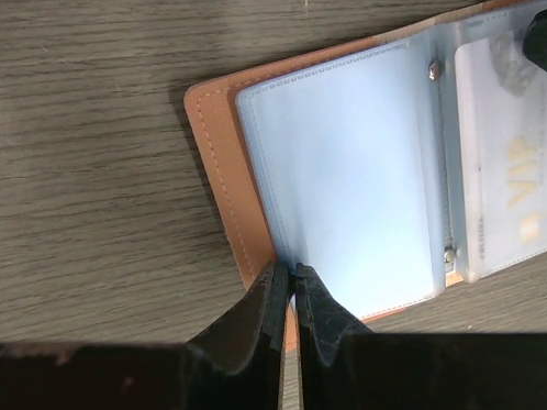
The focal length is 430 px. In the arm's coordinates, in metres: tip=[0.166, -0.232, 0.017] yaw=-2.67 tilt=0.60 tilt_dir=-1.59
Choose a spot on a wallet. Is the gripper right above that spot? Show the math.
Wallet: pixel (411, 161)
Where the gripper would land: (283, 265)
Offset right in the image ~ 0.043 m
Offset up in the image ~ 0.038 m
Image right, in the arm's axes = (cos(yaw), sin(yaw)) = (cos(-2.67), sin(-2.67)) = (-0.891, -0.454)
Image up, in the arm's axes = (-sin(yaw), cos(yaw)) = (0.454, -0.891)
Move = offset right * image right + offset up * image up = 0.043 * (-0.891, -0.454) + 0.038 * (0.454, -0.891) = (-0.021, -0.053) m
Target = tip + move = (0.166, -0.232) + (-0.021, -0.053) = (0.145, -0.285) m
Length of the move = sqrt((-0.021)**2 + (-0.053)**2) = 0.057 m
Lined up (within 0.02 m)? 0.057 >= 0.02, so no
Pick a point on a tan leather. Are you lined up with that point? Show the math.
Tan leather: pixel (211, 108)
Where the gripper would land: (283, 265)
Offset right in the image ~ -0.022 m
Offset up in the image ~ 0.056 m
Image right, in the arm's axes = (cos(yaw), sin(yaw)) = (cos(-2.67), sin(-2.67)) = (-0.891, -0.454)
Image up, in the arm's axes = (-sin(yaw), cos(yaw)) = (0.454, -0.891)
Move = offset right * image right + offset up * image up = -0.022 * (-0.891, -0.454) + 0.056 * (0.454, -0.891) = (0.045, -0.040) m
Target = tip + move = (0.166, -0.232) + (0.045, -0.040) = (0.211, -0.272) m
Length of the move = sqrt(0.045**2 + (-0.040)**2) = 0.060 m
Lined up (within 0.02 m)? 0.060 >= 0.02, so no
